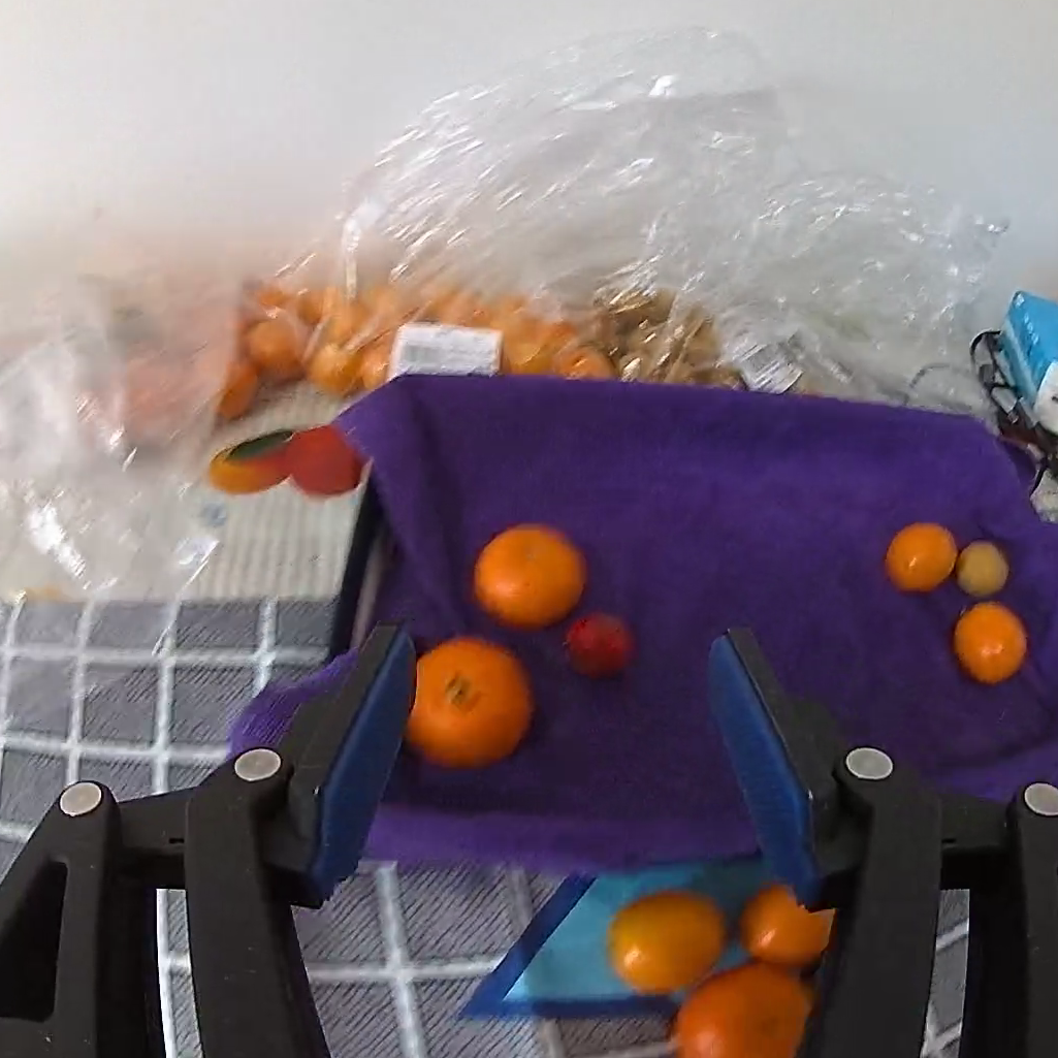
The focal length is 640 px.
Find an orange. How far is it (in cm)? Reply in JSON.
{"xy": [530, 570], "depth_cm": 22.8}
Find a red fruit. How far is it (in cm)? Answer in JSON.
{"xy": [599, 639], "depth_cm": 21.9}
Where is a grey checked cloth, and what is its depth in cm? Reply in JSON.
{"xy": [397, 965], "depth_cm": 14.9}
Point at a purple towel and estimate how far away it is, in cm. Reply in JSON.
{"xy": [713, 509], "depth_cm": 29.3}
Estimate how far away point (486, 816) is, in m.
0.159
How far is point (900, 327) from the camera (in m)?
0.388
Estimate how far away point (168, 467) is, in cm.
23.8
